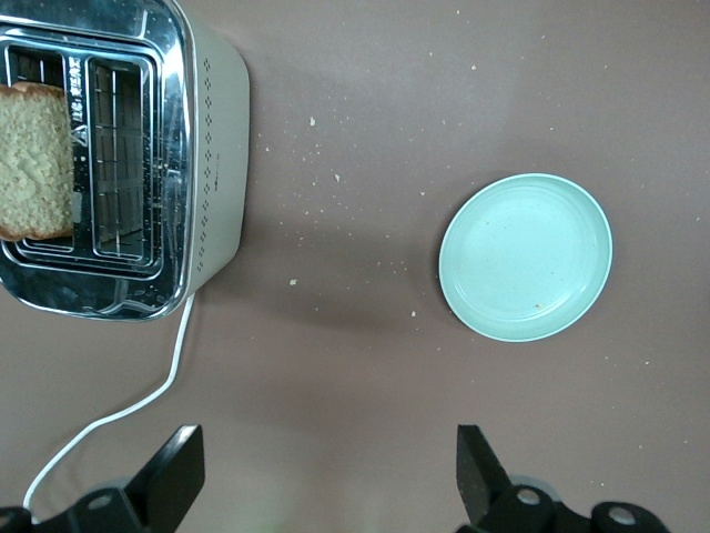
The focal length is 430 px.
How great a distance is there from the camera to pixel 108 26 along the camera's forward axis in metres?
0.277

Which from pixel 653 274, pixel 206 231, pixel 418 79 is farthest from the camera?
pixel 653 274

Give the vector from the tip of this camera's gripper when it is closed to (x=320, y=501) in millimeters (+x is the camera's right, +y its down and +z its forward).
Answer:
(-45, 266, 446)

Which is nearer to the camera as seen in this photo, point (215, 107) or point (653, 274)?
point (215, 107)

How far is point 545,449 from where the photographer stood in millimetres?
586

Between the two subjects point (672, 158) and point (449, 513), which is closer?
point (672, 158)

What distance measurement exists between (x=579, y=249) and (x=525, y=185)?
0.338 ft

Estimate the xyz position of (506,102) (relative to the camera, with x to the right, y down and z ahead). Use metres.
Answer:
(0.160, -0.182, 0.463)

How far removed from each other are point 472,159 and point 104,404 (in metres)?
0.558

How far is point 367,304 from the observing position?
52.7cm

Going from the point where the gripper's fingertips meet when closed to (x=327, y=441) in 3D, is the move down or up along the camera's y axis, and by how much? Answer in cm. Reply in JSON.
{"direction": "down", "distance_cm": 16.9}

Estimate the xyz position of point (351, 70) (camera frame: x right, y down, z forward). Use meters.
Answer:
(-0.008, -0.212, 0.454)

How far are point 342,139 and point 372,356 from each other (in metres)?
0.266

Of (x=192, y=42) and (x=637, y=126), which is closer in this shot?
(x=192, y=42)

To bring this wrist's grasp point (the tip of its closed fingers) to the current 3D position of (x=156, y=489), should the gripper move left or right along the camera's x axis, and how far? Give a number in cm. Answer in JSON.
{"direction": "left", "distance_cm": 4.5}

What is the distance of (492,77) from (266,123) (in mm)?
247

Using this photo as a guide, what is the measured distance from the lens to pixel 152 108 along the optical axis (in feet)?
0.955

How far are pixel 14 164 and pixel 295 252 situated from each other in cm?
27.7

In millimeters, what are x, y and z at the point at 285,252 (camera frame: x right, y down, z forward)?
(-86, -22, 508)

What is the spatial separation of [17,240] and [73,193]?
0.048 meters

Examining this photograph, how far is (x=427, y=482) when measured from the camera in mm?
601

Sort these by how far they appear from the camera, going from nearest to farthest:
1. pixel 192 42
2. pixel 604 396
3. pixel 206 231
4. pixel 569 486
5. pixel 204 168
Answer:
1. pixel 192 42
2. pixel 204 168
3. pixel 206 231
4. pixel 604 396
5. pixel 569 486

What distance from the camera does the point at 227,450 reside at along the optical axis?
585 millimetres

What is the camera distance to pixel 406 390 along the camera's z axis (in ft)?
1.837

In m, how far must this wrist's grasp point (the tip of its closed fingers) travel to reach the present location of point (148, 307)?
0.231

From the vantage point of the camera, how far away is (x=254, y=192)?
19.21 inches

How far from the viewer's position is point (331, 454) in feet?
1.927
